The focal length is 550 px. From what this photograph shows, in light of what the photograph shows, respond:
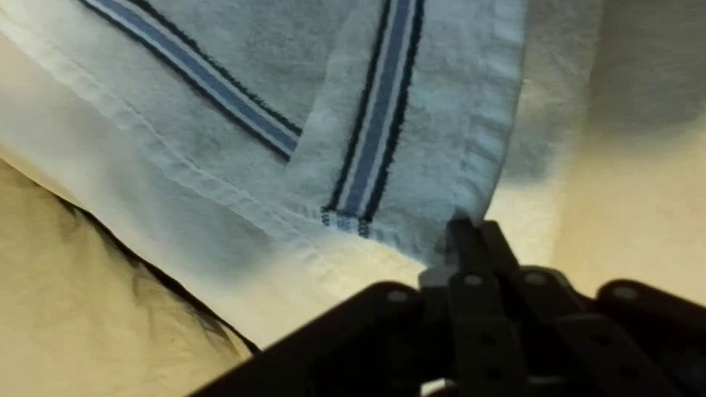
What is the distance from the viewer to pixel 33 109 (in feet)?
0.794

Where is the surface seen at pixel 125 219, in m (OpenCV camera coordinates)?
(-0.115, 0.010, 0.284)

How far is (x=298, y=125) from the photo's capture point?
22.1 cm

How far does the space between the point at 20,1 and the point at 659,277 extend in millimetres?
315

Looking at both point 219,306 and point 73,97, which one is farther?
point 219,306

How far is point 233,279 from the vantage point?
0.972 feet

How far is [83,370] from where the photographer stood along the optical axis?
0.319 metres

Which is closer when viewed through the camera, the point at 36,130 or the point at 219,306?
the point at 36,130

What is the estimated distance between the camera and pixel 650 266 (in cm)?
27.8

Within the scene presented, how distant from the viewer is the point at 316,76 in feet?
0.694

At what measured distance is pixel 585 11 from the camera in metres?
0.209

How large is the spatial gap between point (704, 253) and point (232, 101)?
24.4 centimetres

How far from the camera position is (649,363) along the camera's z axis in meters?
0.089

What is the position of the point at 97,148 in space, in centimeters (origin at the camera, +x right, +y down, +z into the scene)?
(-11.4, -2.2, 25.0)

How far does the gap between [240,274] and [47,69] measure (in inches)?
5.11

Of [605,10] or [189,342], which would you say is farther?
[189,342]

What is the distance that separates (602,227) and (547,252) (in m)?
0.030
